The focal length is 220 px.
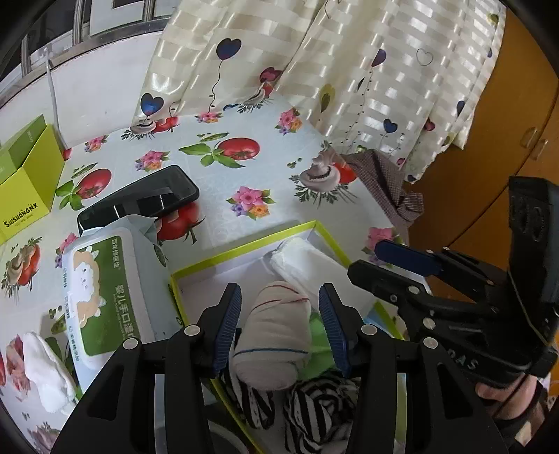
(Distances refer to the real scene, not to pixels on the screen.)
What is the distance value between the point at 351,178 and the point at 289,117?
16.5cm

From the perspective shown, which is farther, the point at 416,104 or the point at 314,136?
the point at 416,104

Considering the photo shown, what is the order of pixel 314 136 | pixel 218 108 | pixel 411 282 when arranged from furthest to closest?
1. pixel 218 108
2. pixel 314 136
3. pixel 411 282

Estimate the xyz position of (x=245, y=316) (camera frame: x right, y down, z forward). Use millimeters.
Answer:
(-29, 73, 180)

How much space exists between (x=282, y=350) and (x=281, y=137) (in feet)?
1.058

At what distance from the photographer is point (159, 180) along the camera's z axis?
245mm

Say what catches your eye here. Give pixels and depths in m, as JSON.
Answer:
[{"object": "shallow green-rimmed tray", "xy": [245, 247], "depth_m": 0.188}, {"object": "dark phone", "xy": [140, 203], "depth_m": 0.218}, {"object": "flower-and-tomato table", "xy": [224, 196], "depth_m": 0.262}, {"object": "wipes pack", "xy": [105, 297], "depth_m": 0.102}]

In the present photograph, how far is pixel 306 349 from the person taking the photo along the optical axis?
0.405 feet

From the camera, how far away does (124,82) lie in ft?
0.776

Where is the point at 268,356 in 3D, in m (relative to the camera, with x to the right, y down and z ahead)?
(-0.006, 0.072, 0.112)

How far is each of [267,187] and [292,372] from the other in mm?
228

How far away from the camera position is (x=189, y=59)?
0.246 metres

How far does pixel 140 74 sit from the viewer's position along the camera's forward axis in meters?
0.243

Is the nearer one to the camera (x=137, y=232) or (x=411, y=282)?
(x=411, y=282)

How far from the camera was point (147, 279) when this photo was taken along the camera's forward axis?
12.6cm

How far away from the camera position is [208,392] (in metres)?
0.112

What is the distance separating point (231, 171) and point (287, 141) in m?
0.111

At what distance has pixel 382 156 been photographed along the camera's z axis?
523 millimetres
